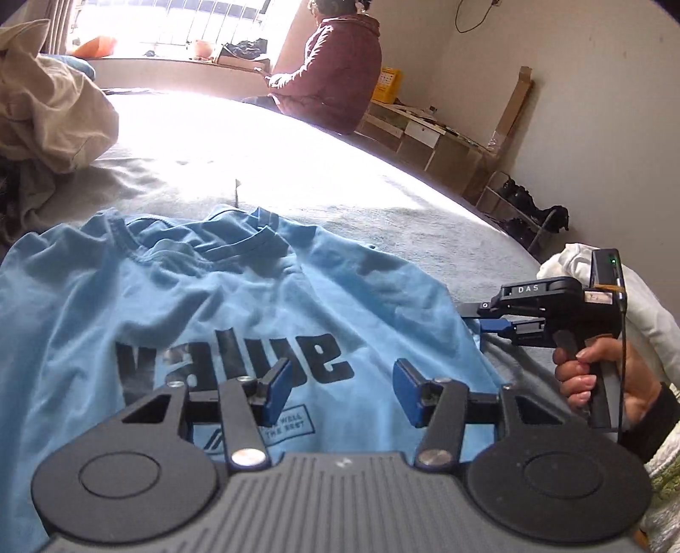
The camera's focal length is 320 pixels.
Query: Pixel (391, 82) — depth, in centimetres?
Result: About 184.3 cm
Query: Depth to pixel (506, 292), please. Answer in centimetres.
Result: About 29.3 cm
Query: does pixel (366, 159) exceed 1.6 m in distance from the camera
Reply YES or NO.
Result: NO
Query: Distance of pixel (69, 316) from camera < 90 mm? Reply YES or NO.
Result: NO
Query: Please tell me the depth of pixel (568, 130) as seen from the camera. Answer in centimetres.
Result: About 134.9 cm
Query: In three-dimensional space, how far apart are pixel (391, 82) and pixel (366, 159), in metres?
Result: About 1.479 m
